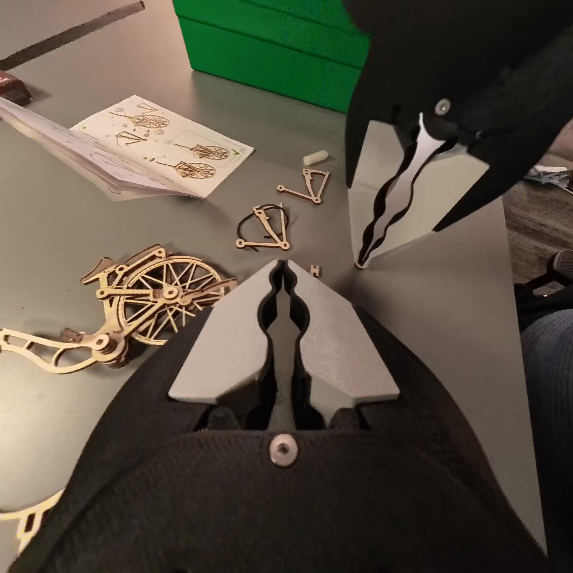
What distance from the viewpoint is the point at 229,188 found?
0.233m

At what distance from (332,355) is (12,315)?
0.208 meters

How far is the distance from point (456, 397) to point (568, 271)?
37.3 centimetres

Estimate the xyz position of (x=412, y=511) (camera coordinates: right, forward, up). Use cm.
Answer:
(2.2, 4.2, -4.0)

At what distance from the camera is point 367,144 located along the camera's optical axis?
137mm

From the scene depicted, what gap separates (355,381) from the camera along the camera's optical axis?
68 millimetres

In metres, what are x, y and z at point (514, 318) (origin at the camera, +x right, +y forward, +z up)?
(0.192, 0.203, -0.027)

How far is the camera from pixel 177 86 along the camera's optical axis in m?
0.301

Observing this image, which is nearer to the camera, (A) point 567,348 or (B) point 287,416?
(B) point 287,416

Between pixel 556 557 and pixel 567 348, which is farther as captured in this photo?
pixel 567 348

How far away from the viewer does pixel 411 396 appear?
65mm

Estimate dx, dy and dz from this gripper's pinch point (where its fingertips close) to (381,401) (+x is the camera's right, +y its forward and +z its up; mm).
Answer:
(25, -88, -46)

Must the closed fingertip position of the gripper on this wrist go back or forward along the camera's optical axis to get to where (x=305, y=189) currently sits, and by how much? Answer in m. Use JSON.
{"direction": "forward", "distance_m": 0.092}

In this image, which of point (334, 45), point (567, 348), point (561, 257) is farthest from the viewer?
point (561, 257)

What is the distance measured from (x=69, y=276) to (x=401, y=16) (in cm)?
22.6

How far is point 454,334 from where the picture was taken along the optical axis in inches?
7.45

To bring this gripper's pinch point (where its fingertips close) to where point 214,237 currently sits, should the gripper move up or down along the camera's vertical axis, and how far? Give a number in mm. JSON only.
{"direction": "up", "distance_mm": 26}

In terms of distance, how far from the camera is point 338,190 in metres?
0.250

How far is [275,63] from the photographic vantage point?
288mm

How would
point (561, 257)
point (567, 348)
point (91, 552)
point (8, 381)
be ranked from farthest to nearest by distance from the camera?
1. point (561, 257)
2. point (567, 348)
3. point (8, 381)
4. point (91, 552)

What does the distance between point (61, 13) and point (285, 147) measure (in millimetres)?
415

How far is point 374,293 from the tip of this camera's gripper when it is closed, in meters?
0.088

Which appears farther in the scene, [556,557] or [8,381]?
[556,557]

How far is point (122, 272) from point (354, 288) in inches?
6.74

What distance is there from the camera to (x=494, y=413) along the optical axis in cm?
16.5

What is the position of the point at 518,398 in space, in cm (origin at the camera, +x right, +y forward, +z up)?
(16.5, 17.1, -8.0)

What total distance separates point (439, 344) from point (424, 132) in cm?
28.6
